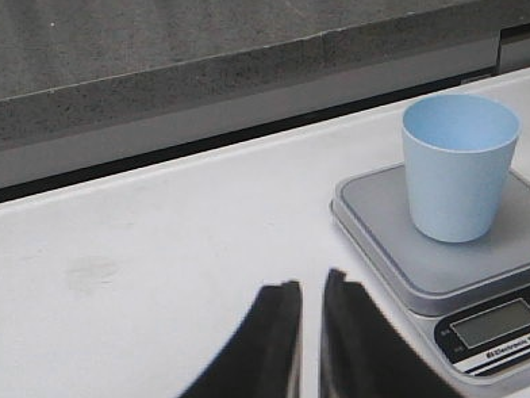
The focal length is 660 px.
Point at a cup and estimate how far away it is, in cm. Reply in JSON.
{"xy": [459, 136], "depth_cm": 46.0}
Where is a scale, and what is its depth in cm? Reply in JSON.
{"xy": [510, 301], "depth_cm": 42.9}
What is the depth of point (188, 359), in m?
0.432
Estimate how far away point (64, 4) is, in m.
0.730
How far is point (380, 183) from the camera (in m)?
0.520
